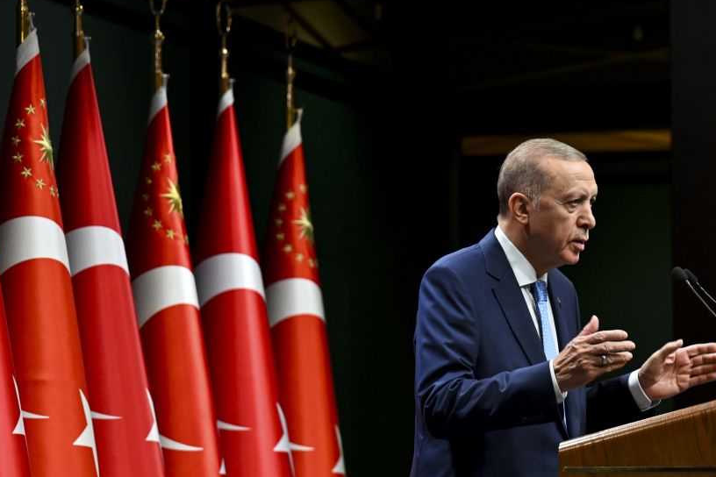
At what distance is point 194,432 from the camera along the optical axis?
7391 millimetres

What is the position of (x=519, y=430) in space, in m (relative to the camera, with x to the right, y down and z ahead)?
(0.29, 0.34, 5.28)

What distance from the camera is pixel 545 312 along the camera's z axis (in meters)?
5.54

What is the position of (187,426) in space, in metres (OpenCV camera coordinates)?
(-0.42, 0.47, 7.39)

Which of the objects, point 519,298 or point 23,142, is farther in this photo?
point 23,142

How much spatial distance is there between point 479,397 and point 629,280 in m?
4.65

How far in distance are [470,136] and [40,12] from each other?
263 cm

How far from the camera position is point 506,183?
553cm

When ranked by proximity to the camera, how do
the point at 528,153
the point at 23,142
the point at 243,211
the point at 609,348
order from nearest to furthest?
the point at 609,348, the point at 528,153, the point at 23,142, the point at 243,211

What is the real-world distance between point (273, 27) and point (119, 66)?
111cm

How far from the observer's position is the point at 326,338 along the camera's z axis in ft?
29.9

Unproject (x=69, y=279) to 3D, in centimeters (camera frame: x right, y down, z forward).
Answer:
(-65, 9, 671)

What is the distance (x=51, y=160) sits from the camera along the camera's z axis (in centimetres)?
681

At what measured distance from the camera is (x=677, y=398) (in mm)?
7116

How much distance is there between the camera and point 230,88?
814 cm

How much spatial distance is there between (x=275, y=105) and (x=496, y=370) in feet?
13.6

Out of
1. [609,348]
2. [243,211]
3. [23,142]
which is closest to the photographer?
[609,348]

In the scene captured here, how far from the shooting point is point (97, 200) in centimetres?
710

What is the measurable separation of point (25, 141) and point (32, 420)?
0.65 m

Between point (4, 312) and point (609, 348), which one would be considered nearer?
point (609, 348)

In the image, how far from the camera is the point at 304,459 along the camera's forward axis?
826 centimetres

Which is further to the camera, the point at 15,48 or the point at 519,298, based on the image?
the point at 15,48

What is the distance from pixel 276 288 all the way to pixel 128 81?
728 millimetres
